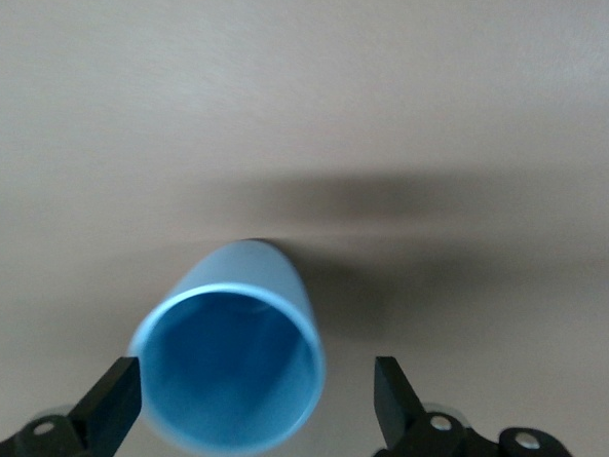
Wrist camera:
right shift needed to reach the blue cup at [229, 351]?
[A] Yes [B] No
B
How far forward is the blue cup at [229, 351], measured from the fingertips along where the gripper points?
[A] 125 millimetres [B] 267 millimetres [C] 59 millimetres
C
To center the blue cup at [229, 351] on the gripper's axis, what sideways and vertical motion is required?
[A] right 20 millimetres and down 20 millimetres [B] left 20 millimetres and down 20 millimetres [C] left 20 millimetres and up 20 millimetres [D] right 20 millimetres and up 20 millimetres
B
